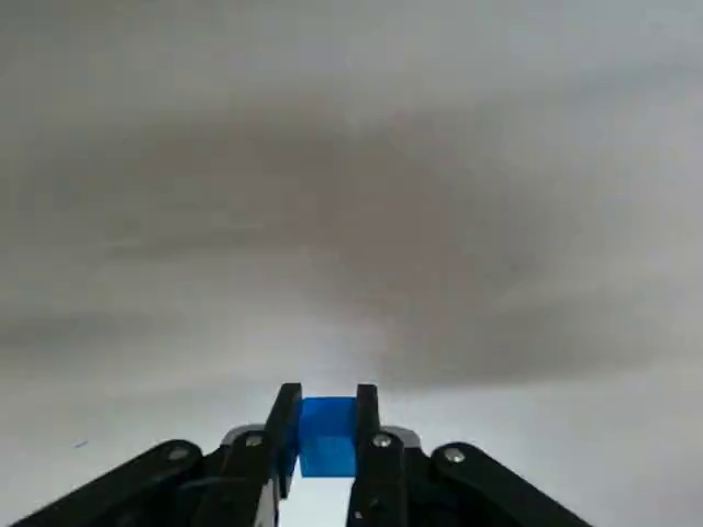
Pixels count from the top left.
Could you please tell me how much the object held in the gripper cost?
I'm sorry, but the photo doesn't show what it cost, so I can't tell.
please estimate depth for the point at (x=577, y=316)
7.9 in
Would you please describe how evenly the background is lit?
The background is lit unevenly, with soft, blurry darker patches across a paler area.
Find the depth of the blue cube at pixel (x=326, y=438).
5.1 in
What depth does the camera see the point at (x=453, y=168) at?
7.0 in
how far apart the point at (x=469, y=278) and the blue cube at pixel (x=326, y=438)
4.0 in
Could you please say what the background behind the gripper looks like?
A plain, pale greyish surface
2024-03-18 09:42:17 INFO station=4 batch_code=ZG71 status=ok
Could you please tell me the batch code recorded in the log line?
The batch code recorded in the log line is ZG71.
